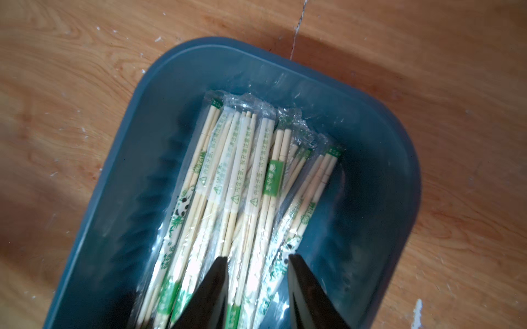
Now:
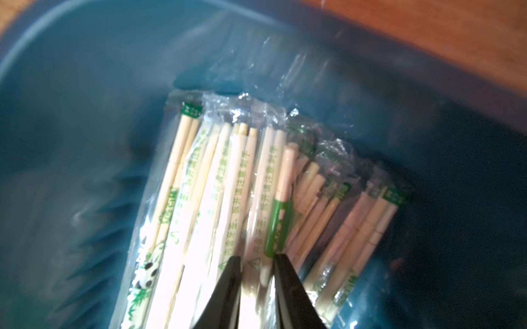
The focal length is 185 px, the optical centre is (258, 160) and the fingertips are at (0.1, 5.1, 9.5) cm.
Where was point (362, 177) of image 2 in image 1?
[317, 143]
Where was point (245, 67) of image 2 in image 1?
[249, 80]
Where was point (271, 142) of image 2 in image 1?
[266, 125]
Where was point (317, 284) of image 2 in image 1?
[292, 212]
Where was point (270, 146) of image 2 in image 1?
[265, 127]
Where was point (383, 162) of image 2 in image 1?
[329, 134]
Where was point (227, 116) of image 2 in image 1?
[238, 107]
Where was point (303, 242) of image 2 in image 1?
[284, 187]
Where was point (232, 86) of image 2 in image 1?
[241, 89]
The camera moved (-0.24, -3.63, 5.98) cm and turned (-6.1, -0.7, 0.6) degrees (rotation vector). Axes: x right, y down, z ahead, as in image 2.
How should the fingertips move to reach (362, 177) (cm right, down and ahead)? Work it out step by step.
Match in image 1: (317, 143)
Lens distortion: small
Without the rotation = (317, 143) rotated by (6.1, 0.7, -0.6) degrees = (320, 122)
Disparity in y = 122 − 177 = -55 px
Pixels from centre = 122 − 160 = -38 px
Depth = (focal length × move down − pixels from centre × move ahead) ÷ disparity = (185 × (-3.63) − (-38) × 5.98) ÷ (-55) = (-671.55 − (-227.24)) ÷ (-55) = -444.31 ÷ (-55) = 8.1 cm
Right of the camera = (x − centre x) × depth ÷ focal length = (362 − 258) × 8.1 ÷ 185 = 4.6 cm
Down from the camera = (y − centre y) × depth ÷ focal length = (177 − 160) × 8.1 ÷ 185 = 0.7 cm
Offset = (right, down, depth) − fingertips = (4.6, 0.7, 8.1) − (0.1, 5.1, 9.5) = (4.5, -4.4, -1.4) cm
Would the fingertips close on that exact spot? no
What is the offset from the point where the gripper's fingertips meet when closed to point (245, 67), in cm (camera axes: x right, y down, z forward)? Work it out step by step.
Match in image 1: (249, 80)
Lens distortion: small, but non-square pixels can throw off triangulation
Depth ≈ 8.1 cm
Right of the camera ≈ -0.6 cm
Down from the camera ≈ -3.8 cm
Offset = (right, down, depth) − fingertips = (-0.6, -3.8, 8.1) − (0.1, 5.1, 9.5) = (-0.7, -8.9, -1.4) cm
Would the fingertips close on that exact spot? no
